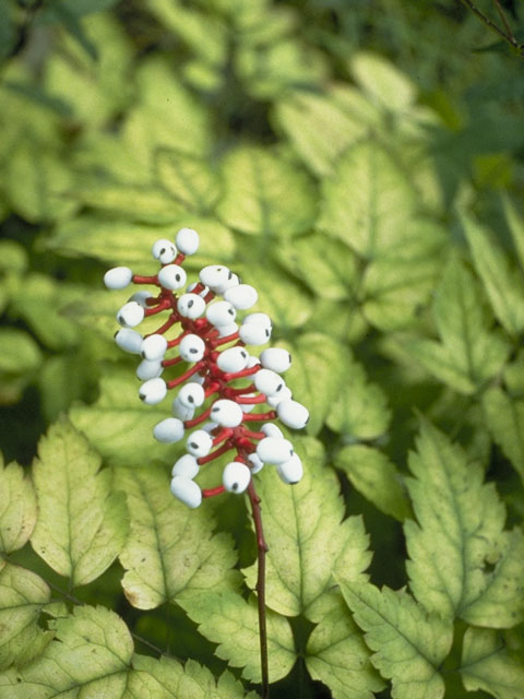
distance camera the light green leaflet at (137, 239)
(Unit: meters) 0.445 meters.
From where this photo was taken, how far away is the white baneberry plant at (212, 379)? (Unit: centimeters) 33.0 centimeters.
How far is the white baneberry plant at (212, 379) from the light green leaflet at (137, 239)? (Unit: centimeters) 13.5 centimeters.
